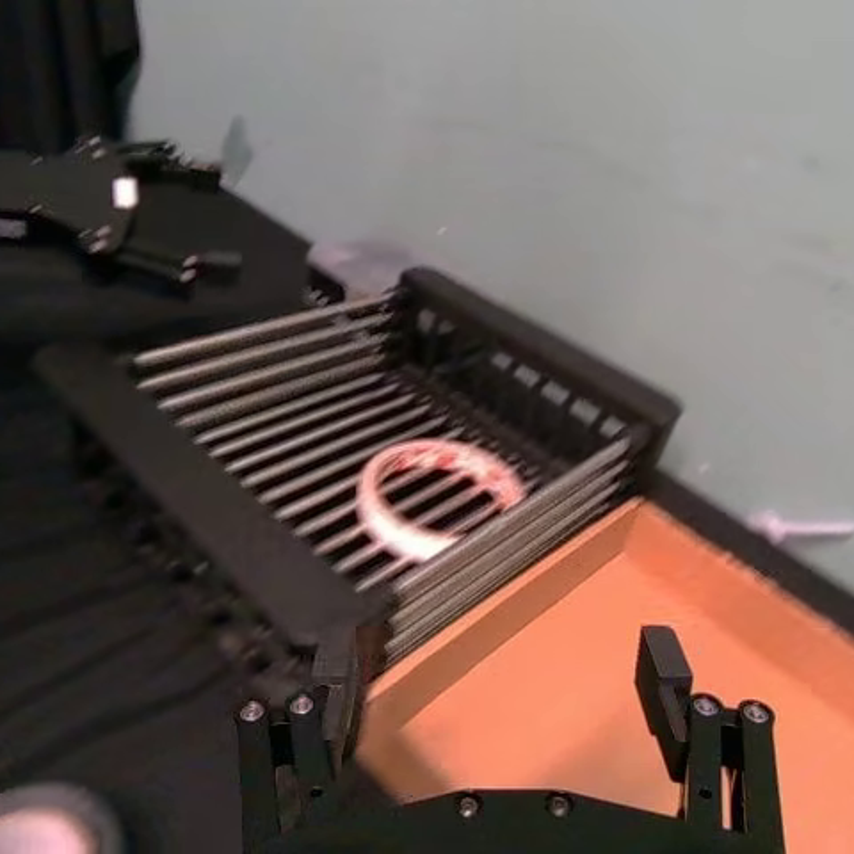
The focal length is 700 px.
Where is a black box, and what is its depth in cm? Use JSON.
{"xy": [168, 463], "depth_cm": 27.7}
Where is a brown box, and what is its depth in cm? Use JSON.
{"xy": [579, 696], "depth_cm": 32.7}
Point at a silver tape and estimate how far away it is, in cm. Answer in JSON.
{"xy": [25, 822], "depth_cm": 22.1}
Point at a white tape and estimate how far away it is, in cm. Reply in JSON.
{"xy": [378, 502], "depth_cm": 37.4}
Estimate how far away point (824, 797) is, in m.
0.306
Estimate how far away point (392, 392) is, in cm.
50.0
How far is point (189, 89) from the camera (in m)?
0.866
